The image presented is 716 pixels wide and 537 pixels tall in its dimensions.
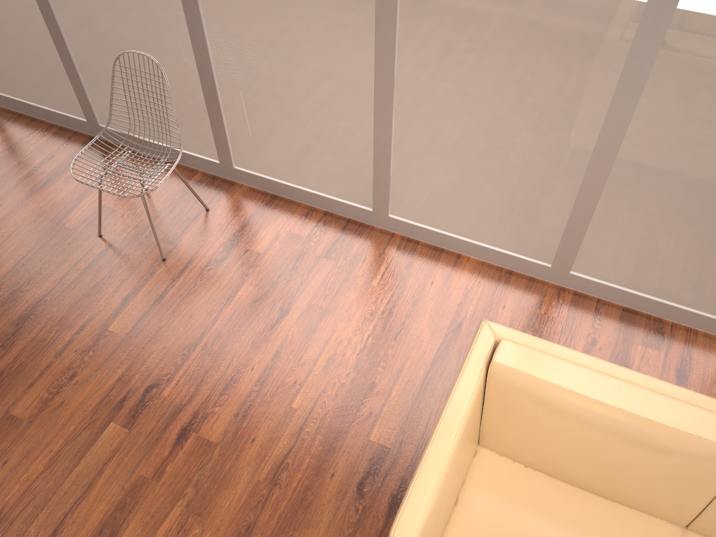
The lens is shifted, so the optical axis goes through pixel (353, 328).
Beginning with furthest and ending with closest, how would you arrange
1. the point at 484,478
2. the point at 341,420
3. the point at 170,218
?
the point at 170,218
the point at 341,420
the point at 484,478

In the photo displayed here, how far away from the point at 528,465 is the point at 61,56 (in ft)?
11.4

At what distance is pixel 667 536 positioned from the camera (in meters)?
2.12

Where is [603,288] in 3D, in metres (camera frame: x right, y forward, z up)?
(1.28, 3.17, 0.21)

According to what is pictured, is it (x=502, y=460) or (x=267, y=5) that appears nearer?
(x=502, y=460)

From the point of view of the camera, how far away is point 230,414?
2.87 m

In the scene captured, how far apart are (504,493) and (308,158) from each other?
2098 mm

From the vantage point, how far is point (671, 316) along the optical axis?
10.2 feet

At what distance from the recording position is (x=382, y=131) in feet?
9.97

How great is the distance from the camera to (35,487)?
105 inches

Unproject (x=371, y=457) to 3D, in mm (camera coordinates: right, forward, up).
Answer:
(80, 2735, -572)

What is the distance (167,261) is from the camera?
3.45m

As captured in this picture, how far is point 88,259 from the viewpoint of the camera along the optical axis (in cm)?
347

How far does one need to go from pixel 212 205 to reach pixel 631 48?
238 cm

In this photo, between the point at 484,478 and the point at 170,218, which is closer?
the point at 484,478

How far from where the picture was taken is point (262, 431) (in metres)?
2.82

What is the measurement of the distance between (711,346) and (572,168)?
118 centimetres

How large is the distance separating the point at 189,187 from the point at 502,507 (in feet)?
8.04

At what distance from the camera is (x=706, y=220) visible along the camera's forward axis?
2.65 m

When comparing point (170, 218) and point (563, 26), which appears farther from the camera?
point (170, 218)

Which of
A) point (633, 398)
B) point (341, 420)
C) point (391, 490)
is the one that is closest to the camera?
point (633, 398)

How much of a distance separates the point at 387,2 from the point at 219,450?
2.04 meters

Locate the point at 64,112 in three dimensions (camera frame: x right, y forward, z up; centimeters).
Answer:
(-190, 407, 142)
